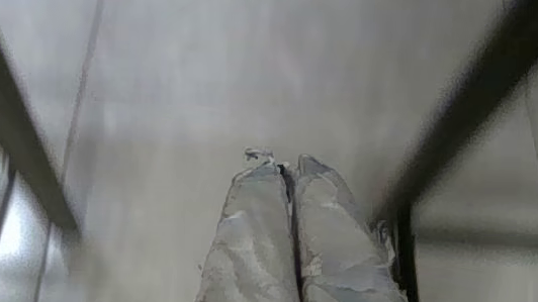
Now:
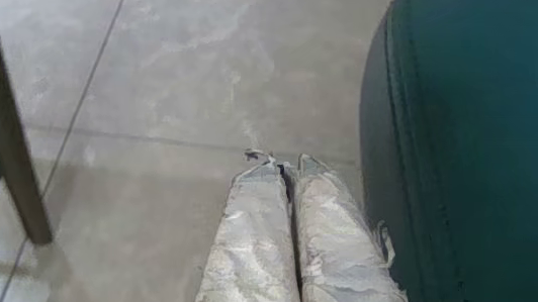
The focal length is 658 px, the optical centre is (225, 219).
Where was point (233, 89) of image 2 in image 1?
[265, 20]
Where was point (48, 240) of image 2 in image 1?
[76, 236]
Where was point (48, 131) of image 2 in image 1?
[55, 95]
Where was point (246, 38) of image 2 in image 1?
out of view
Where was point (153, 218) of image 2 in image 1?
[192, 195]
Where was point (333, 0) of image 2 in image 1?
out of view
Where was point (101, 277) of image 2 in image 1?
[143, 275]
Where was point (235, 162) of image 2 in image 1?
[278, 115]
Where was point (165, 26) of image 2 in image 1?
out of view
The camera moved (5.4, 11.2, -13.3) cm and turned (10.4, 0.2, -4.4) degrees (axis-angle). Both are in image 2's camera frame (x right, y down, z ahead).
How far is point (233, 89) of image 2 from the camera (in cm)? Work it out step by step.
Same point in image 1: (265, 20)
Lens distortion: small
With the camera's turn undone = (265, 20) rotated by (-10.4, -0.2, 4.4) degrees = (271, 148)
Disparity in y = 148 − 89 = 59 px
Pixels from centre = 148 − 219 = -71 px
Depth = (focal length × move down − pixels from centre × move ahead) ÷ disparity = (658 × 11.2 − (-71) × (-13.3)) ÷ 59 = (7369.6 − 944.3) ÷ 59 = 6425.3 ÷ 59 = 108.9 cm
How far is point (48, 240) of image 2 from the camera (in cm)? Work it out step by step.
Same point in image 1: (76, 236)
Lens distortion: small
With the camera's turn undone = (76, 236) rotated by (-10.4, -0.2, 4.4) degrees = (65, 345)
Disparity in y = 345 − 240 = 105 px
Pixels from centre = 345 − 219 = 126 px
Depth = (focal length × move down − pixels from centre × move ahead) ÷ disparity = (658 × 11.2 − 126 × (-13.3)) ÷ 105 = (7369.6 − (-1675.8)) ÷ 105 = 9045.4 ÷ 105 = 86.1 cm
